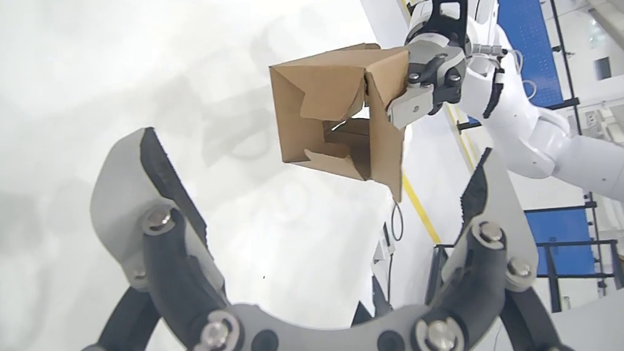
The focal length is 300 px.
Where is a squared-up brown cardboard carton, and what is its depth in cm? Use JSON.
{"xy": [317, 101], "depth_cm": 20.3}
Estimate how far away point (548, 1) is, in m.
2.420
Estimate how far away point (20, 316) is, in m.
0.162
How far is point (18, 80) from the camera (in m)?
0.185
